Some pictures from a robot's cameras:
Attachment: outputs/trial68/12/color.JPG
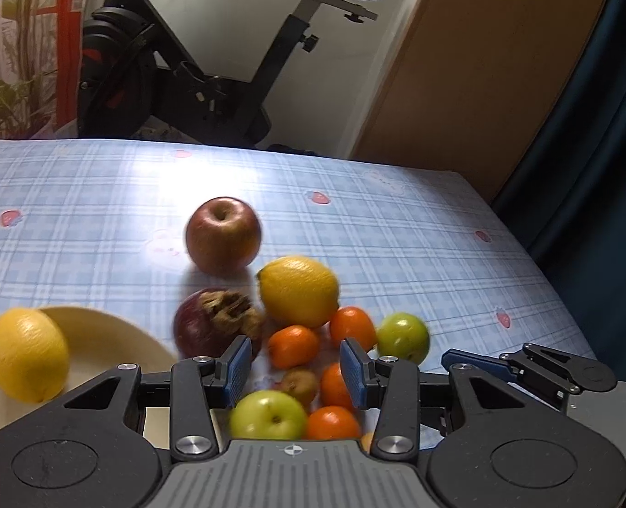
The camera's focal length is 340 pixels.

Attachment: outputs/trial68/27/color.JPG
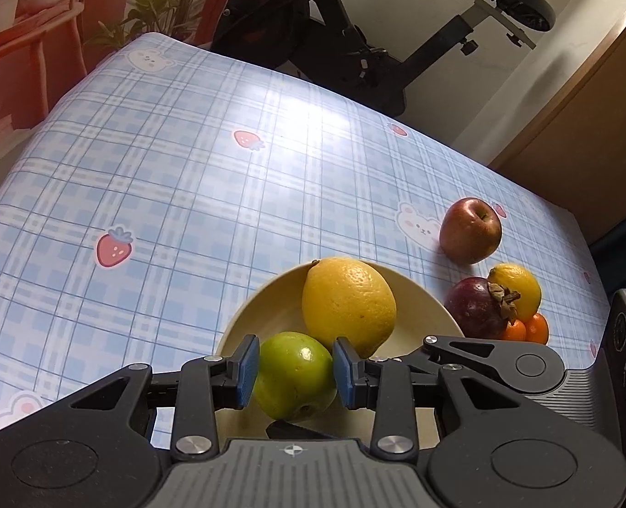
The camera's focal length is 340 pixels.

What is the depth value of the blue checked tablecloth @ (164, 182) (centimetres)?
23.7
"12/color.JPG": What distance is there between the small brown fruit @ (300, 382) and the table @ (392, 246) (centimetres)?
21.4
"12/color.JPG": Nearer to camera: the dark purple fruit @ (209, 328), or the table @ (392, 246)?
dark purple fruit
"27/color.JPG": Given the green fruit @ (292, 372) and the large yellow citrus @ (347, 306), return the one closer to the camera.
green fruit
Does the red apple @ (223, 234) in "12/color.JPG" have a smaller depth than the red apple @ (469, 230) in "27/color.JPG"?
Yes.
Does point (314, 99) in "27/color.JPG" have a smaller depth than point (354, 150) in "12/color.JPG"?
Yes.
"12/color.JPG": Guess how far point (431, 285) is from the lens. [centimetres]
35.6
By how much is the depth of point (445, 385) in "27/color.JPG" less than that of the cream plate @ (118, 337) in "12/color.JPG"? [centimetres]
10.9
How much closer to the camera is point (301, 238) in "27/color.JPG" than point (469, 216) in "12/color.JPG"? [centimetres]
24.2
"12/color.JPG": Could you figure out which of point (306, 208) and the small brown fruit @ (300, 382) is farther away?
point (306, 208)
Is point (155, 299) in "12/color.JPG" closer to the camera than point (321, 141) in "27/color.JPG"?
Yes.
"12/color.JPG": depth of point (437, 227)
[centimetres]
44.3
